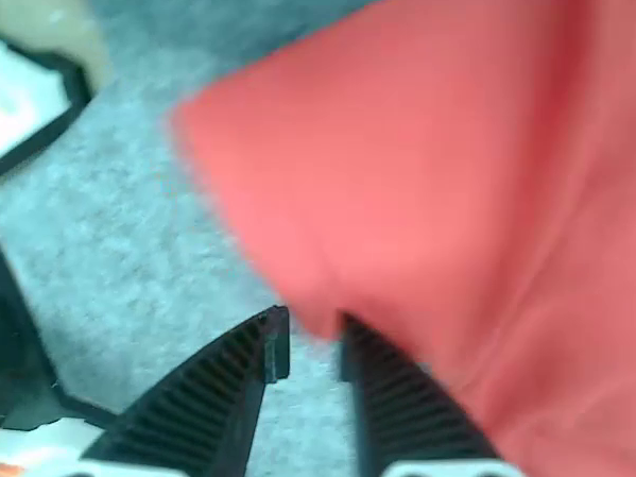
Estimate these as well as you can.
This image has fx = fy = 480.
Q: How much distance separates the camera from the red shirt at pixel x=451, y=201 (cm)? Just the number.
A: 14
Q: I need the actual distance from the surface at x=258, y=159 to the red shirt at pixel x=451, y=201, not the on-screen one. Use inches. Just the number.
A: 2
